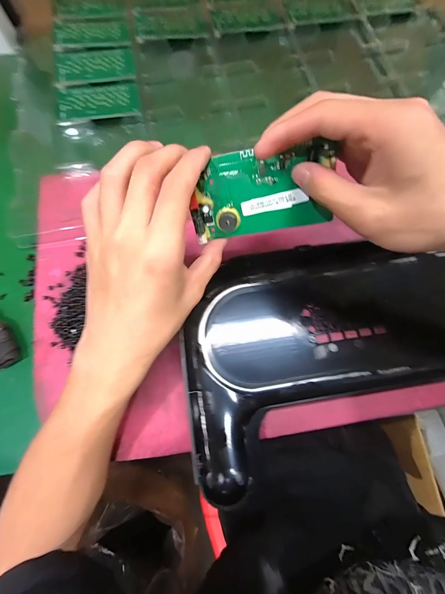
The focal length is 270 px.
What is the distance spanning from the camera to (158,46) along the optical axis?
39.7 cm

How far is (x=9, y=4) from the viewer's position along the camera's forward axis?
15.25 inches

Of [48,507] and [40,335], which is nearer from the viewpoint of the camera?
[48,507]

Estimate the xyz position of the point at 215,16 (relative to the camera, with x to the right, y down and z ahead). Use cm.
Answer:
(-1.1, -43.3, 42.1)

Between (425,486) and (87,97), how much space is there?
0.83 meters

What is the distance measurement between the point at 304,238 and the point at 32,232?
0.32m

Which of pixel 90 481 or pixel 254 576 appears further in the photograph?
pixel 254 576

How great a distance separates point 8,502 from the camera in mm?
218

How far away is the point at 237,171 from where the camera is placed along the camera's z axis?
19.2 cm

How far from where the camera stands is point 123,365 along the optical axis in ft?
0.59

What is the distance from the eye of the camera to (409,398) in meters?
0.27

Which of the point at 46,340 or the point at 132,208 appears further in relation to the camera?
the point at 46,340

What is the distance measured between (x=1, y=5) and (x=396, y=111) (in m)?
0.56

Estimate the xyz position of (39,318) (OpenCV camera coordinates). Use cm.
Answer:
(-19.1, 2.2, 28.4)

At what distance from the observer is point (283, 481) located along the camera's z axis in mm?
374

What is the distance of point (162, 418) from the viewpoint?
0.26 meters

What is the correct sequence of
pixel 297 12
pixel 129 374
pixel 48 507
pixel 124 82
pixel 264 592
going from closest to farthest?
pixel 129 374
pixel 48 507
pixel 264 592
pixel 124 82
pixel 297 12

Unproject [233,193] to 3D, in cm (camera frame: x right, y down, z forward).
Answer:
(0.8, -7.6, 20.2)

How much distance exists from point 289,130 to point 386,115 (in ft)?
0.16

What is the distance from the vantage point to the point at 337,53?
397 mm

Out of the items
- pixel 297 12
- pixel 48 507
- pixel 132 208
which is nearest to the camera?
pixel 132 208

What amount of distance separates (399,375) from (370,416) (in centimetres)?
5.0

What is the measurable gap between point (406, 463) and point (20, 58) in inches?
36.30
